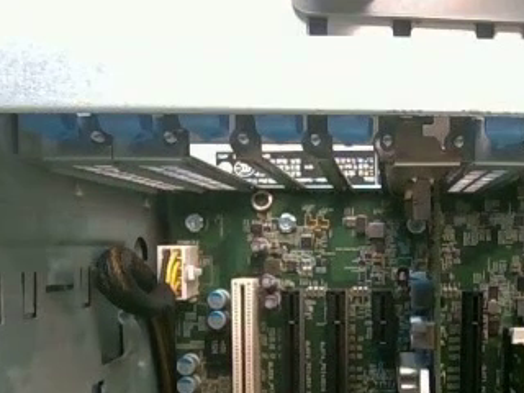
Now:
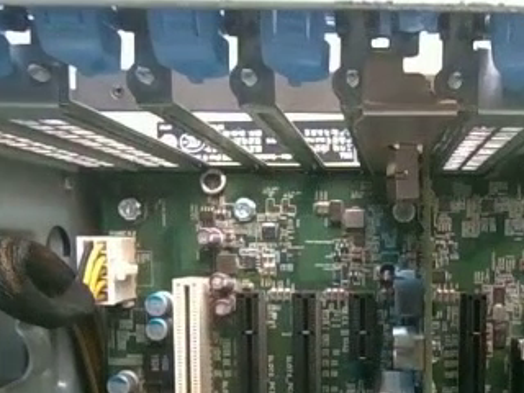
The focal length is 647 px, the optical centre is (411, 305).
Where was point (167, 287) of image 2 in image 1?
[225, 286]
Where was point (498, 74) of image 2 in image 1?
[488, 138]
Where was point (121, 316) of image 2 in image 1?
[187, 309]
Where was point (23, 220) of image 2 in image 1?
[120, 233]
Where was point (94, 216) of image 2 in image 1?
[164, 229]
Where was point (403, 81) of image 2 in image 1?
[422, 141]
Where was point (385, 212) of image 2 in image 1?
[401, 225]
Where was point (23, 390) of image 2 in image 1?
[120, 366]
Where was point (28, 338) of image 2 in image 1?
[127, 325]
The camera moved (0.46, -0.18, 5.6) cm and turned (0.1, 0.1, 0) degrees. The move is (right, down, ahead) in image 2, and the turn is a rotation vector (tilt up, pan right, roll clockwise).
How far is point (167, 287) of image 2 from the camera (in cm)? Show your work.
In image 1: (225, 286)
Lens distortion: small
Without the rotation = (225, 286) rotated by (-0.1, -0.1, 0) degrees = (224, 287)
Disparity in x = 224 - 167 = 57 px
Pixels from centre = 224 - 411 = -187 px
Depth = (focal length * move right - pixels from centre * move ahead) / disparity = (647 * 0.46 - (-187) * 5.6) / 57 = (297.62 - (-1047.2)) / 57 = 1344.82 / 57 = 23.6 cm
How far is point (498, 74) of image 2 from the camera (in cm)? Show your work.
In image 1: (488, 138)
Lens distortion: small
Without the rotation = (488, 138) rotated by (-0.1, -0.1, 0) degrees = (487, 139)
Disparity in y = 139 - 74 = 65 px
Pixels from centre = 139 - 305 = -166 px
Depth = (focal length * move down - pixels from centre * move ahead) / disparity = (647 * (-0.18) - (-166) * 5.6) / 65 = (-116.46 - (-929.6)) / 65 = 813.14 / 65 = 12.5 cm
